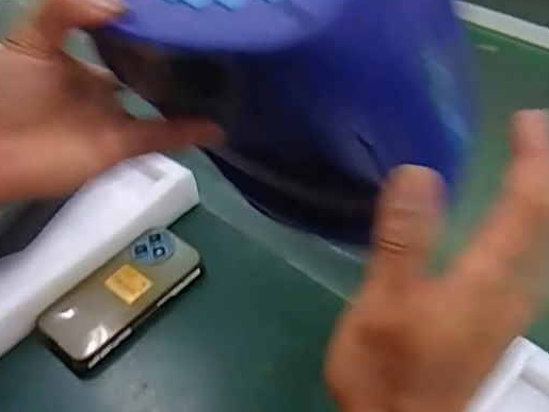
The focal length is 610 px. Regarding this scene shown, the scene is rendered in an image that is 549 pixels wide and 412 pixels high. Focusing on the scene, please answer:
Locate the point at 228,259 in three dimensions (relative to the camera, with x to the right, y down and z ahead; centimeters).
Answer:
(-4.8, 5.6, 63.9)

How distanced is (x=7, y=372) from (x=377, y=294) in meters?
0.445

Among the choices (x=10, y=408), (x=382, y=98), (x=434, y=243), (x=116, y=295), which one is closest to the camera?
(x=434, y=243)

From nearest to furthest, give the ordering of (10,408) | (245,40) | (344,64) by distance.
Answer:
1. (245,40)
2. (344,64)
3. (10,408)

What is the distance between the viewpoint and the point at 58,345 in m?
0.554

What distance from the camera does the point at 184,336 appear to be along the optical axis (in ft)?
1.871

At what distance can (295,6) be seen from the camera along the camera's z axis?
25.0 centimetres

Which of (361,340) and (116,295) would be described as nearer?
(361,340)

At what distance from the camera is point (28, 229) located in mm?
634

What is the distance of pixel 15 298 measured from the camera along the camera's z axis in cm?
56.2

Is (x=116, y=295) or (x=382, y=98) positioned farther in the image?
(x=116, y=295)

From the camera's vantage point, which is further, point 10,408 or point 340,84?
point 10,408

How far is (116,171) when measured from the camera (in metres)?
0.664

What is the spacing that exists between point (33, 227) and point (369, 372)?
498 millimetres

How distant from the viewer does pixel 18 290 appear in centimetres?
56.8

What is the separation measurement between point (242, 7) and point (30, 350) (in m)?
0.435

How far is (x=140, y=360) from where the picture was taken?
1.812ft

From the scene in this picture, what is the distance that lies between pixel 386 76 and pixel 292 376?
0.321 meters

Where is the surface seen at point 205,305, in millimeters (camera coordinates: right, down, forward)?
(-69, 98, 598)

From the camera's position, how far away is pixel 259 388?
0.532 m

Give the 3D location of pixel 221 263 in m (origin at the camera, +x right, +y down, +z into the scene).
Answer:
(-0.056, 0.061, 0.636)

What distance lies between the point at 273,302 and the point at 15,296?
0.245m

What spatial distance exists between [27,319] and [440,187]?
0.464 metres
